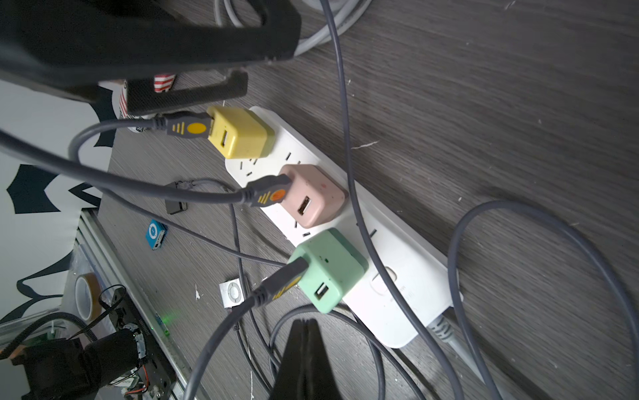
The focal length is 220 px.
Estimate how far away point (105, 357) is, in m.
0.334
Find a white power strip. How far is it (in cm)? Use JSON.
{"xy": [413, 260], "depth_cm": 15.4}
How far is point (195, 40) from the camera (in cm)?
6.9
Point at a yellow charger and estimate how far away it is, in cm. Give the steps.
Position in the image: (243, 136)
Endpoints: (210, 132), (273, 131)
Size in pixels = √((273 − 210)² + (132 − 131)²) = 63 px
True size ≈ 5.1 cm
Depth = focal length × true size ÷ size in pixels = 220 × 5.1 ÷ 63 = 17.8 cm
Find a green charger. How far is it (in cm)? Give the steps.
Position in the image: (338, 265)
Endpoints: (302, 290), (350, 243)
Size in pixels = √((350 − 302)² + (290 − 243)²) = 67 px
True size ≈ 4.6 cm
Depth = focal length × true size ÷ size in pixels = 220 × 4.6 ÷ 67 = 15.1 cm
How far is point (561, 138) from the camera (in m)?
0.138
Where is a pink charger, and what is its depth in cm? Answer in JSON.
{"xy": [314, 200], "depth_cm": 14.0}
